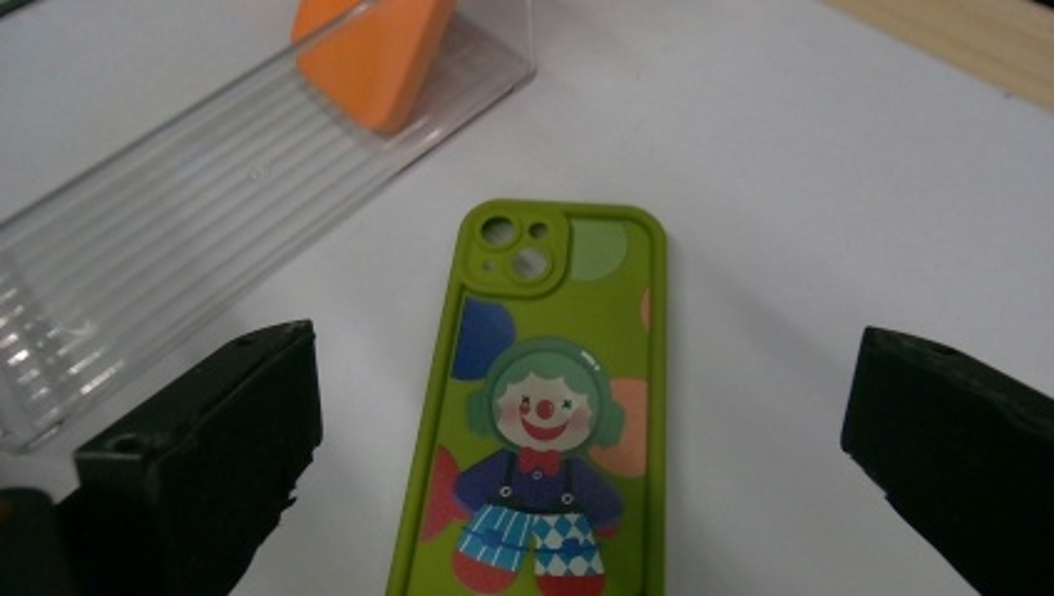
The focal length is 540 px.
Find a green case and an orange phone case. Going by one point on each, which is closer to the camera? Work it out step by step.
Green case: pixel (535, 505), depth ≈ 15.6 cm
Orange phone case: pixel (366, 63), depth ≈ 23.4 cm
Comparison: 15.6 < 23.4
Closer to the camera: green case
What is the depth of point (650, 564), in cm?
14.5
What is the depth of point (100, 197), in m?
0.238
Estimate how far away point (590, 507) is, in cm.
15.4
